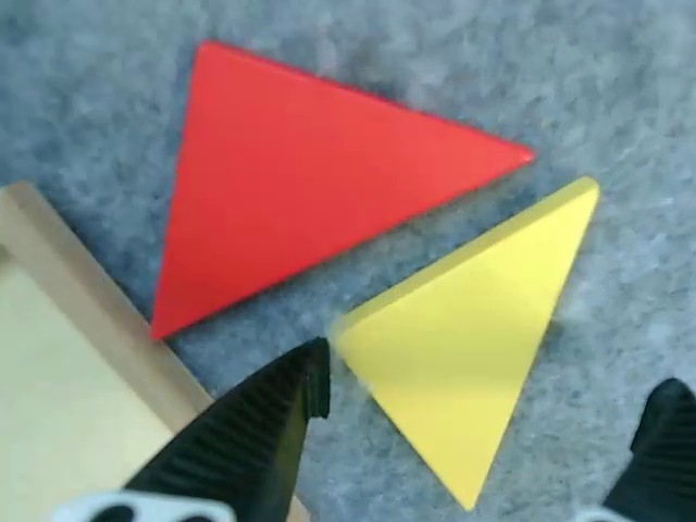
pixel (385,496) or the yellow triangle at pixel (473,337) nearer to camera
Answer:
the yellow triangle at pixel (473,337)
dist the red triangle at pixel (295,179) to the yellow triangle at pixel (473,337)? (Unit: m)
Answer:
0.05 metres
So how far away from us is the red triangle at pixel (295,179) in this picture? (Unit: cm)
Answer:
10 centimetres
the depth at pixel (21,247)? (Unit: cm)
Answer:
11 centimetres
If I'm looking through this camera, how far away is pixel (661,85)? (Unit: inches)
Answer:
4 inches
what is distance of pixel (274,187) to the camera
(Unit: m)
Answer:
0.10 metres
